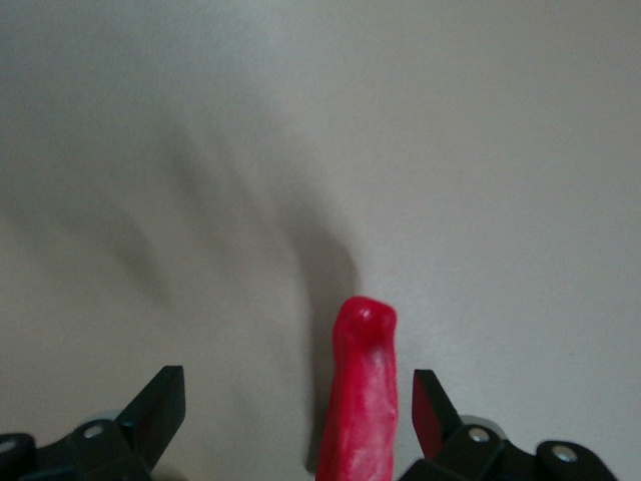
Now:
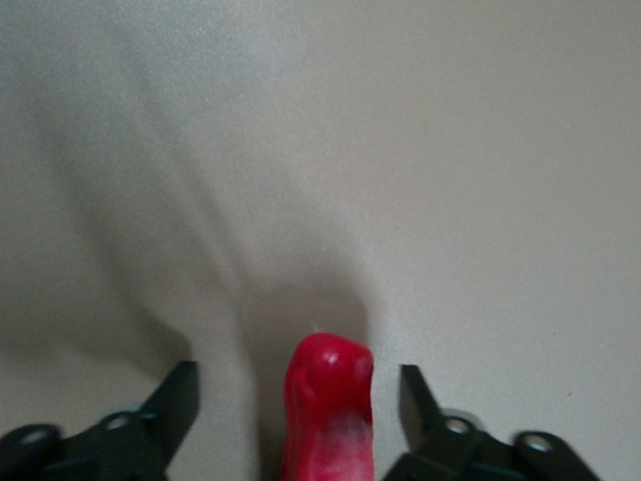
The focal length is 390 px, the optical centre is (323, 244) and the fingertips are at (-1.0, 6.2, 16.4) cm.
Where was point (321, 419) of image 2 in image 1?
[358, 355]
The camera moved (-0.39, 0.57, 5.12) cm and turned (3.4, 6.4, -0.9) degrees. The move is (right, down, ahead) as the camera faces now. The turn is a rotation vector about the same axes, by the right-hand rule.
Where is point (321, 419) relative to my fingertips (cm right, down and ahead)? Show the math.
In image 1: (358, 355)
Lens distortion: small
Corrected for the turn = (358, 355) rotated by (-3.4, -6.4, 0.9) degrees = (313, 380)
Shift in y = 380 - 419 = -39 px
Pixels from centre = 380 - 244 = 136 px
Depth = (focal length * move down - pixels from centre * move ahead) / shift = (390 * 0.57 - 136 * 5.12) / (-39) = (222.3 - 696.32) / (-39) = -474.02 / (-39) = 12.2 cm
Right of the camera = (x - centre x) * depth / focal length = (321 - 323) * 12.2 / 390 = -0.1 cm
Down from the camera = (y - centre y) * depth / focal length = (419 - 244) * 12.2 / 390 = 5.5 cm
Offset = (right, down, depth) - fingertips = (-0.1, 5.5, 12.2) - (-1.0, 6.2, 16.4) = (0.9, -0.7, -4.2) cm
Would the fingertips close on that exact spot? maybe
